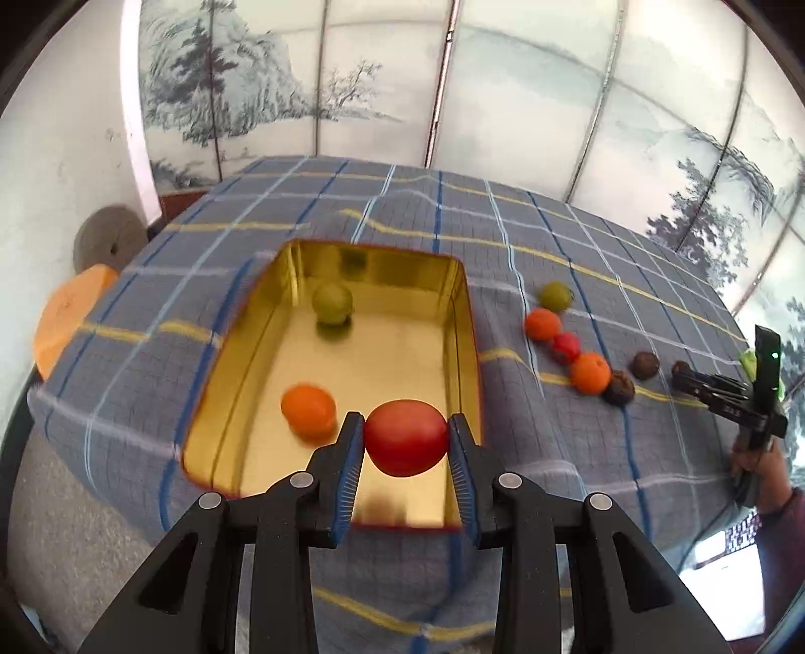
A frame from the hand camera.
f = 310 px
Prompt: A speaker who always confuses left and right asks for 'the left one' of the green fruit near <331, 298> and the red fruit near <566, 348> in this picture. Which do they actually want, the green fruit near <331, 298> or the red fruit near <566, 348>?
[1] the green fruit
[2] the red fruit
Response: 2

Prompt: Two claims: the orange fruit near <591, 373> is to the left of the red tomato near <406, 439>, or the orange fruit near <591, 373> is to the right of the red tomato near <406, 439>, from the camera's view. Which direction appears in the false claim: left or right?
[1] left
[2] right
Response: 1

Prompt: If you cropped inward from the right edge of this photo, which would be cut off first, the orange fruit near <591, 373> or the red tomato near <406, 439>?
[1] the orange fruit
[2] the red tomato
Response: 1

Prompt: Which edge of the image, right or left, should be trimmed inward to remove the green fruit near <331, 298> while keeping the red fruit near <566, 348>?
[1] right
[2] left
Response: 2

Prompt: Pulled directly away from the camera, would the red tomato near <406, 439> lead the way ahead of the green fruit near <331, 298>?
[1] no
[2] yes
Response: 1

